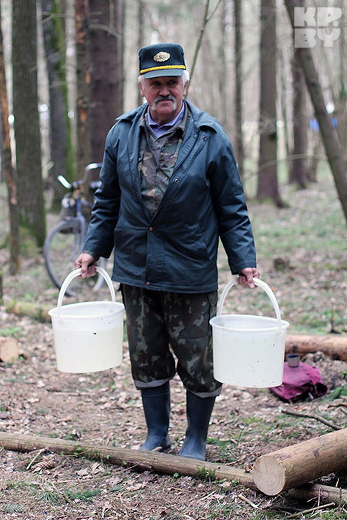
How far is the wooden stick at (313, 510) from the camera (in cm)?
294.1
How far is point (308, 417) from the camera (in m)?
3.758
